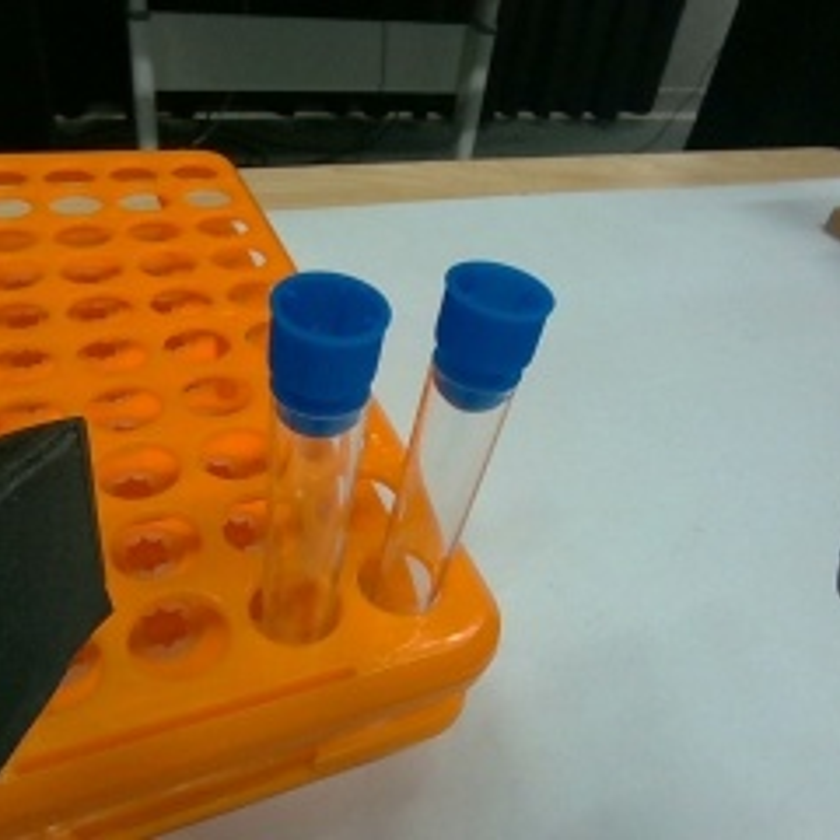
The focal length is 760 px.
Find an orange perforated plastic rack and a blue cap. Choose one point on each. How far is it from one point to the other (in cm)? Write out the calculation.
Orange perforated plastic rack: pixel (68, 274), depth ≈ 23.2 cm
Blue cap: pixel (498, 299), depth ≈ 11.2 cm
Offset across the image ≈ 11.9 cm
Depth offset = 23.2 − 11.2 = 12.0 cm
Total distance = √(offset across the image² + depth offset²) = √(11.9² + 12.0²) = 16.9 cm
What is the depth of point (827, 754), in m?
0.19
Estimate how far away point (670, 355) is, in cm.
33.1
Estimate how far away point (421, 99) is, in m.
2.23
